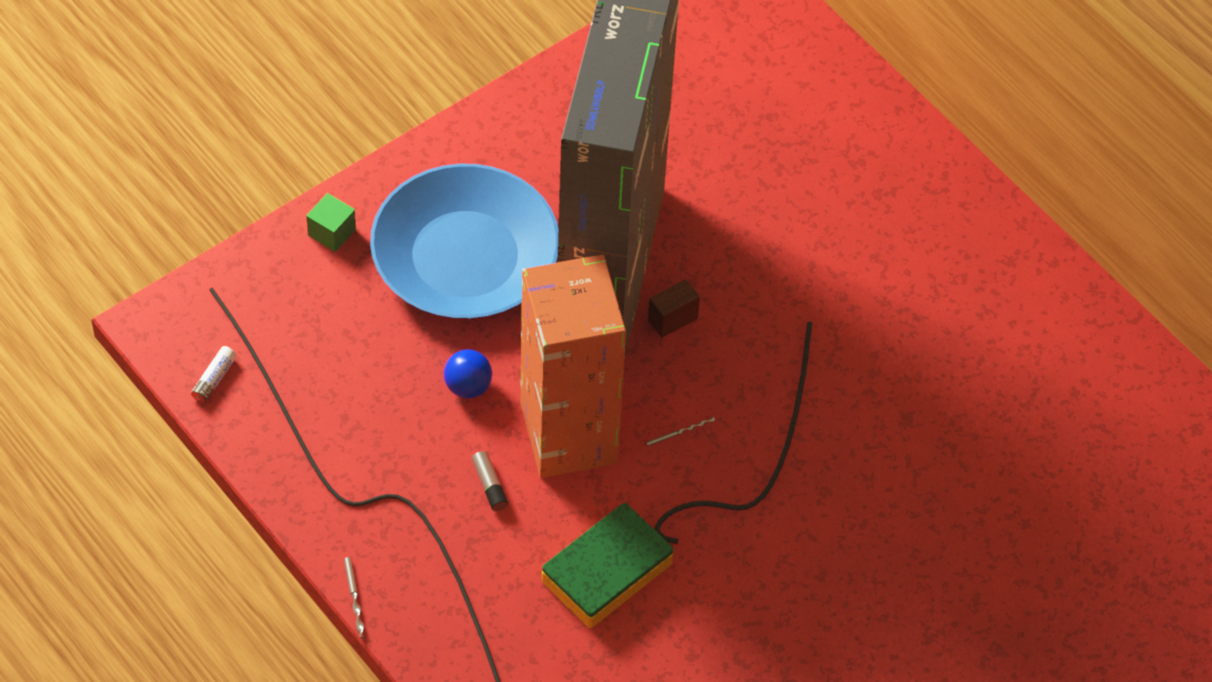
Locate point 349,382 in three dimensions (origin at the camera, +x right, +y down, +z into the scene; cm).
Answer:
(-21.1, 3.4, 256.2)

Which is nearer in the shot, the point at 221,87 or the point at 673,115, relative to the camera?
the point at 673,115

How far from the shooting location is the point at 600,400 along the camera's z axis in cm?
243.8

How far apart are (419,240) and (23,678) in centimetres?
80.5

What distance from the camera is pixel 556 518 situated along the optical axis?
2.497 m

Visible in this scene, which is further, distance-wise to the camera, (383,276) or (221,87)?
(221,87)

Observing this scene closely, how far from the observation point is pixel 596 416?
2457 mm

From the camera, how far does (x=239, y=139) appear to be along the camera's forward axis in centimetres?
354.8

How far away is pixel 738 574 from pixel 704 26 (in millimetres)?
558

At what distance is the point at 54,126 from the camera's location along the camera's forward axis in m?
3.550

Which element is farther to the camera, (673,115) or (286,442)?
(673,115)

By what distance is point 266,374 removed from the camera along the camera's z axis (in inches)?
100.77

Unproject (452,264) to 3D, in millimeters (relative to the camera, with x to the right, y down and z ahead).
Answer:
(-129, -64, 2625)

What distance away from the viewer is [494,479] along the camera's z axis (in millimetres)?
2500

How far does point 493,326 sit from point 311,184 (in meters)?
0.964

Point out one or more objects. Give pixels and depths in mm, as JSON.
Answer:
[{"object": "block", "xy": [331, 221], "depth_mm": 2615}]

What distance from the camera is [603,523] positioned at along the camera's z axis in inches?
97.13

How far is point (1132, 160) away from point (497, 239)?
1.755 feet
